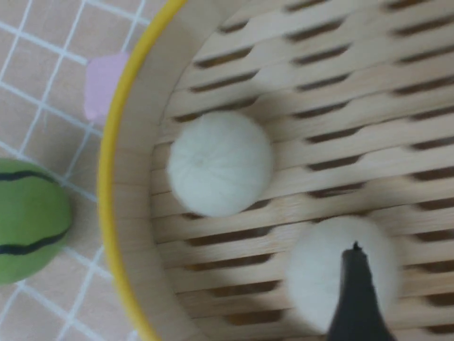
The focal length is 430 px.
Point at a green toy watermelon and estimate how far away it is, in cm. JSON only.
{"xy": [15, 200], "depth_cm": 24.7}
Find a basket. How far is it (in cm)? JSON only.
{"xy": [402, 93], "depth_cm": 21.3}
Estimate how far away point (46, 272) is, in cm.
30.9
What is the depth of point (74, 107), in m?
0.312
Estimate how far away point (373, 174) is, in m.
0.214
